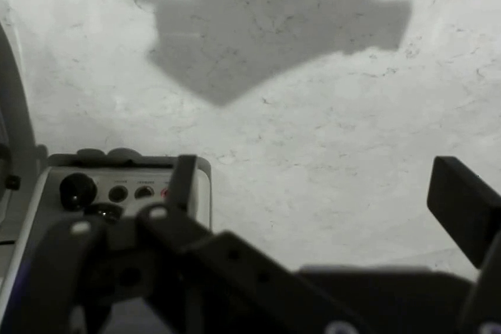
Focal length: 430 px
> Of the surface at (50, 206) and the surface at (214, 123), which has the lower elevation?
The surface at (214, 123).
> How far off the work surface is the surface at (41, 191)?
0.047 m.
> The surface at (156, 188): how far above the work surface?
0.043 m.
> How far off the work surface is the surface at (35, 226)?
0.079 m.
